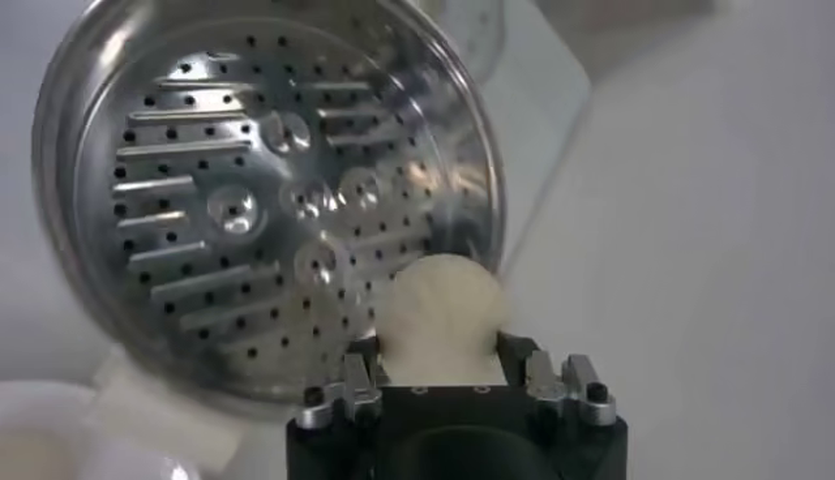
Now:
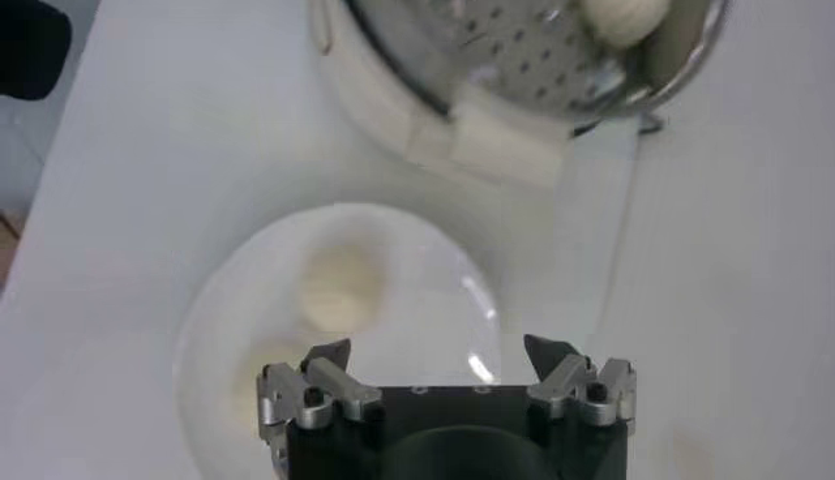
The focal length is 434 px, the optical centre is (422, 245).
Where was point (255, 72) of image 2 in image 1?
[25, 206]
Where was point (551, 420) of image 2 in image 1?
on the gripper
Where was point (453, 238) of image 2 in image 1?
hidden
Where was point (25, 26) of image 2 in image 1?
out of view
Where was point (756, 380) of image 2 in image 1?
out of view
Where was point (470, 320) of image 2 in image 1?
out of view
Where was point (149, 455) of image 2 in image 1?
out of view
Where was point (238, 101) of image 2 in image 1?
out of view
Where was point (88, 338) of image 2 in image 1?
out of view
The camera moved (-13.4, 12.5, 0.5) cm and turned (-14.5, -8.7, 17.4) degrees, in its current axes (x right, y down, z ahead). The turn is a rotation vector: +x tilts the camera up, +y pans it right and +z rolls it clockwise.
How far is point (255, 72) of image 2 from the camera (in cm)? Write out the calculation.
In image 1: (25, 206)
Lens distortion: small
Corrected for the turn = (25, 206) rotated by (14.5, 8.7, -17.4) degrees = (115, 206)
Disparity in x = 115 - 255 = -140 px
Pixels from centre = 115 - 422 = -307 px
Depth = (focal length * move right - pixels from centre * move ahead) / disparity = (434 * (-13.4) - (-307) * 0.5) / (-140) = (-5815.6 - (-153.5)) / (-140) = -5662.1 / (-140) = 40.4 cm
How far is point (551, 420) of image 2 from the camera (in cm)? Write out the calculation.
In image 1: it moves with the camera, so can't triangulate
Estimated depth ≈ 14.9 cm
